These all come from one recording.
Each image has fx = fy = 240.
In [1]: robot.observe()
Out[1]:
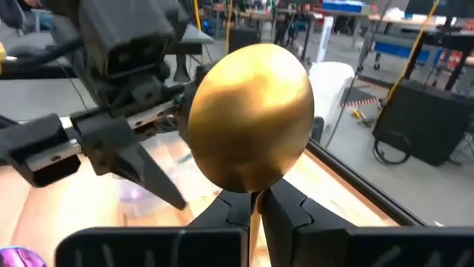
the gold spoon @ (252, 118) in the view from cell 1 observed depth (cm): 7
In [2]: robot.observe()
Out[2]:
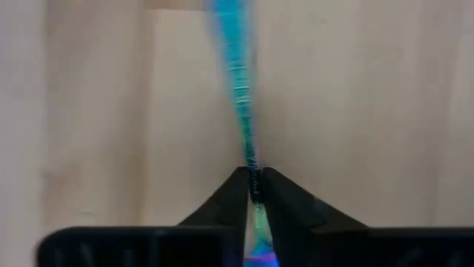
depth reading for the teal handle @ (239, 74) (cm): 10
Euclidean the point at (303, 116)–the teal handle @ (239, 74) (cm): 3
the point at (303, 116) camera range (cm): 11
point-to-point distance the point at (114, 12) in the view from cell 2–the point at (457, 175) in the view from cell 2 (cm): 17
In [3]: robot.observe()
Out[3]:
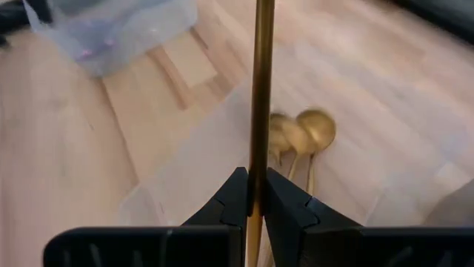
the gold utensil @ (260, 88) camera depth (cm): 9
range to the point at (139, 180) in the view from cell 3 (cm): 24
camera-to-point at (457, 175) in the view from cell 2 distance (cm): 11
